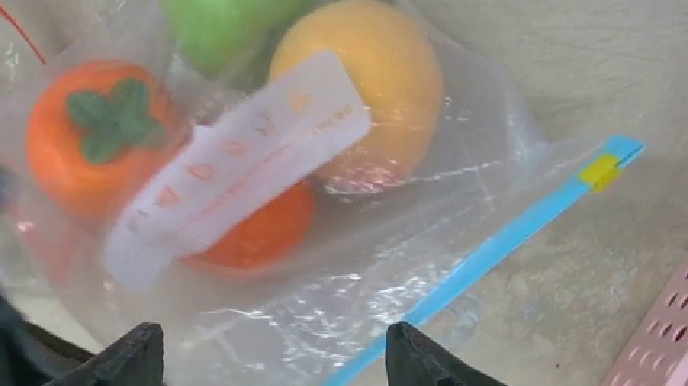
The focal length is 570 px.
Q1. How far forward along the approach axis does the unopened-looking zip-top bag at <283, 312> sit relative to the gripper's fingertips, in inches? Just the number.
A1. 4.1

